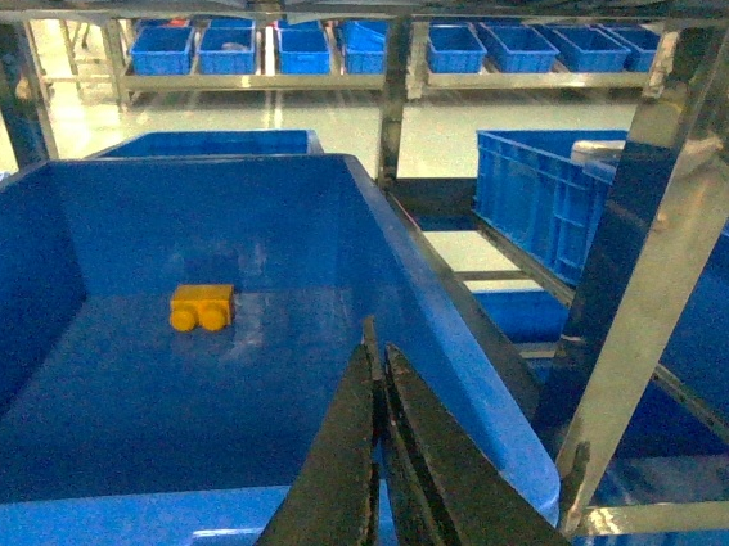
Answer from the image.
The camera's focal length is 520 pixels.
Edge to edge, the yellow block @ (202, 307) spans 7 centimeters.
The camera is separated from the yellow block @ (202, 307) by 56 centimeters.
